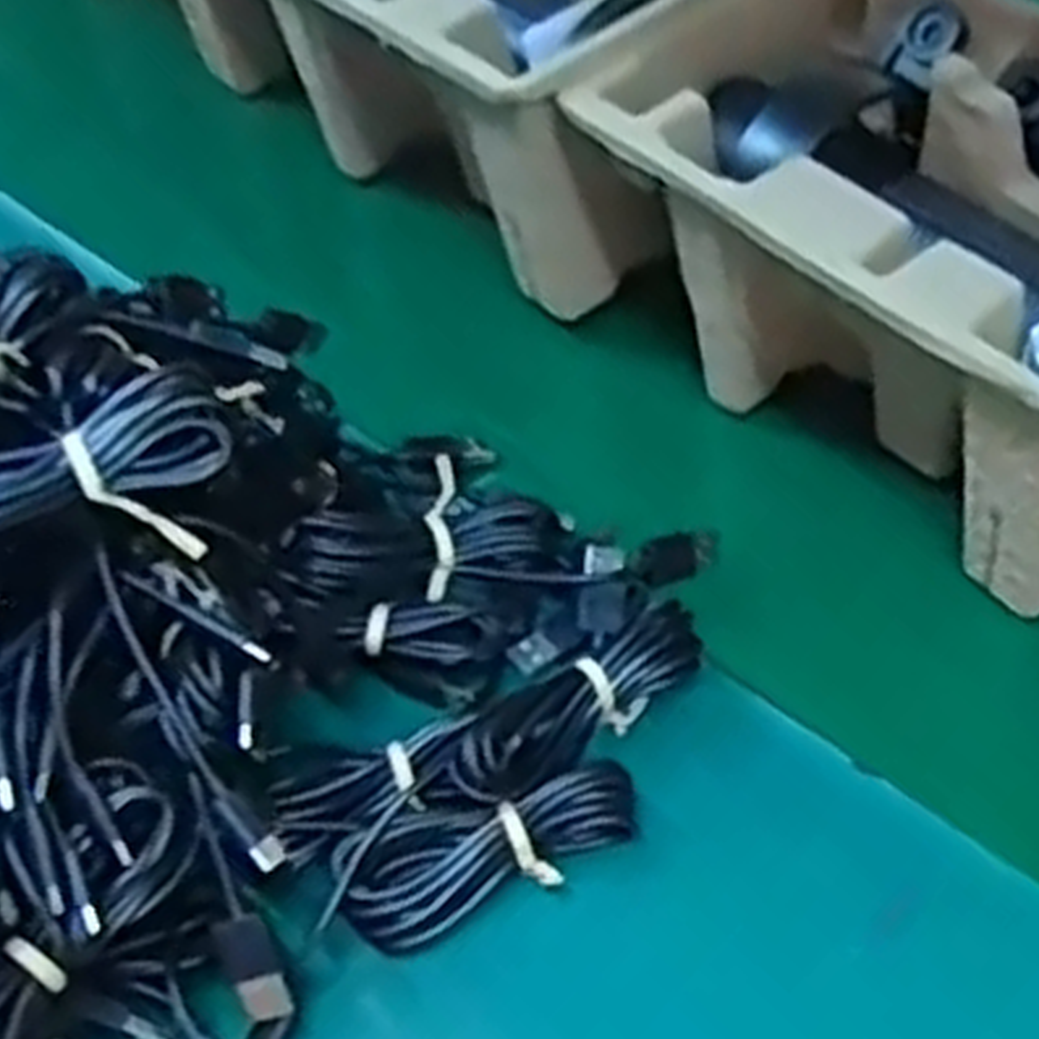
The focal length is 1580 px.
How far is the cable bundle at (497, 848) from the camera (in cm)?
45.7
